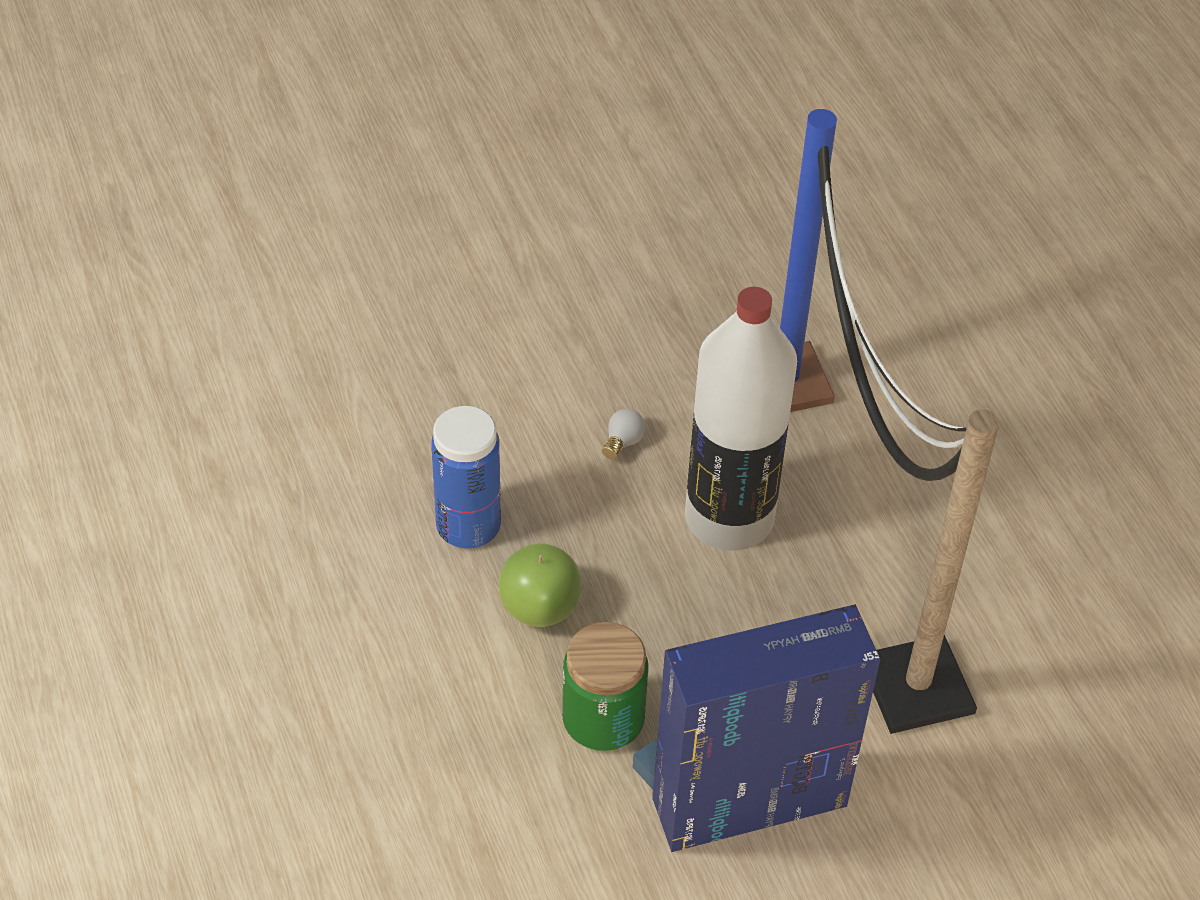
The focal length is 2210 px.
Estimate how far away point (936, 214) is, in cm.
242.3
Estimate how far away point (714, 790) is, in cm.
186.4
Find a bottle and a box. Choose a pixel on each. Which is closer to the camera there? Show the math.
Bottle: pixel (740, 426), depth ≈ 198.5 cm
Box: pixel (762, 726), depth ≈ 180.3 cm
Comparison: 180.3 < 198.5
Answer: box
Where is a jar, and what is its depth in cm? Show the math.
Pixel: (466, 477)
Edges: (433, 477), (499, 476)
Size in pixels = sqrt((499 - 433)^2 + (477 - 476)^2) = 66 px
Physical size ≈ 6.1 cm
Depth = focal length * physical size / size in pixels = 2210 * 6.1 / 66 = 204.3 cm
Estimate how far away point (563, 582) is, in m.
2.03
